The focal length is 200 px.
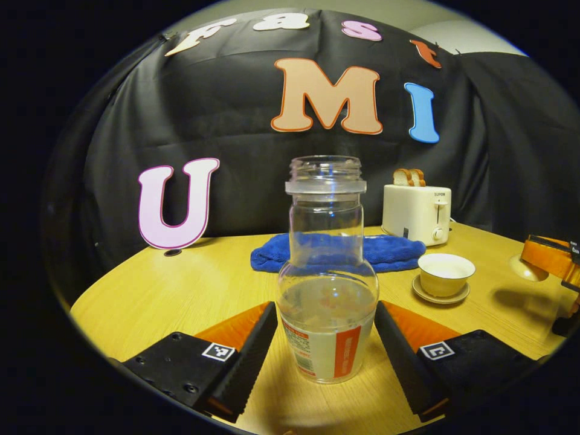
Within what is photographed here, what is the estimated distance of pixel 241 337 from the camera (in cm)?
9.3

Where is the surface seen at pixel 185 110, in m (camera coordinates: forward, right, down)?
(0.458, -0.352, -0.376)

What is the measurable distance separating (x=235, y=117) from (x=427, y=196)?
0.555 m

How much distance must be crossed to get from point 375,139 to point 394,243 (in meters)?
0.389

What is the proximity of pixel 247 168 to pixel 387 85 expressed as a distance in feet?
1.907

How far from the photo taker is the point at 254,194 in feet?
1.819

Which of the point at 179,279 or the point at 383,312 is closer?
the point at 383,312

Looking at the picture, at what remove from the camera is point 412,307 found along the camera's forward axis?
0.601 ft

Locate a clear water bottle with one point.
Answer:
(326, 290)

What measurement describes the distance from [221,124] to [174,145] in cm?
17.0

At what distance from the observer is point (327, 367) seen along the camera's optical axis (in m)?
0.087

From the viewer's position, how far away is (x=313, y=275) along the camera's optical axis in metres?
0.087

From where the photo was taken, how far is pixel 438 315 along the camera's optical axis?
15.2 cm

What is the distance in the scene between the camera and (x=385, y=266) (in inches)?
11.37

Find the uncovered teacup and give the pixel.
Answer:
[446,273]

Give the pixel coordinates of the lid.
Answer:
(522, 269)

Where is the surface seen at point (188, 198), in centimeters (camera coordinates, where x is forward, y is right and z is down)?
(50.4, -29.6, -6.2)

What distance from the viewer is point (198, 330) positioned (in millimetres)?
177

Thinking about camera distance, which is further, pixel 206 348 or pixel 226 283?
pixel 226 283

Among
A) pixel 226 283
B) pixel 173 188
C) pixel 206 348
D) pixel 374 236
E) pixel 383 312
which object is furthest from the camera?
pixel 173 188
